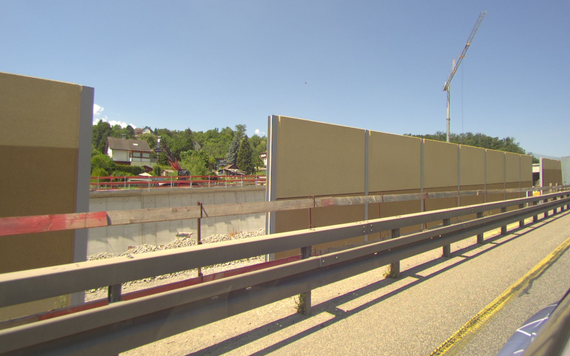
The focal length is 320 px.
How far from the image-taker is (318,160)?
10953 millimetres

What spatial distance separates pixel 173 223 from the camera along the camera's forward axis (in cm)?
2897

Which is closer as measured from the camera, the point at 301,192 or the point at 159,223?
the point at 301,192

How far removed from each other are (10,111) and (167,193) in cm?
2465

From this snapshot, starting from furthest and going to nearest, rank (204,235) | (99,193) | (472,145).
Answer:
(204,235)
(99,193)
(472,145)

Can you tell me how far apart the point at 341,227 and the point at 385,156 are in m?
4.13

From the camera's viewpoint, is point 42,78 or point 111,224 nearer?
point 42,78

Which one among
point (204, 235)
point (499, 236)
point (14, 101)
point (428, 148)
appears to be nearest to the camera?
point (14, 101)

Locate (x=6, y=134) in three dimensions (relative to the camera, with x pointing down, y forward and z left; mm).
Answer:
(-738, 5392, 4910)

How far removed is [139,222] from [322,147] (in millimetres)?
21647

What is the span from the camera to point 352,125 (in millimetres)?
12254

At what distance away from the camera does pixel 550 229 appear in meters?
9.45

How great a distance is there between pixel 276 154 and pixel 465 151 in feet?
51.2

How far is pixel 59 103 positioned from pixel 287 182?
20.3ft

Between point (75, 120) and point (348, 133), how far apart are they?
893 centimetres

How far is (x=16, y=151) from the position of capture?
17.9 ft

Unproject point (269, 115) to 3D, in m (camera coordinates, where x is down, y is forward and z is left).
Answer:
(-1.86, 9.73, 0.49)

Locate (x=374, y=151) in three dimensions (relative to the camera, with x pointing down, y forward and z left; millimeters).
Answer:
(-1050, 13276, -3709)

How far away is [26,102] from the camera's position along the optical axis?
5573 mm

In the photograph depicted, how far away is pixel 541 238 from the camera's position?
8.16 metres

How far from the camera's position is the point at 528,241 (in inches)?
304

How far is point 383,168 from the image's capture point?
45.1ft
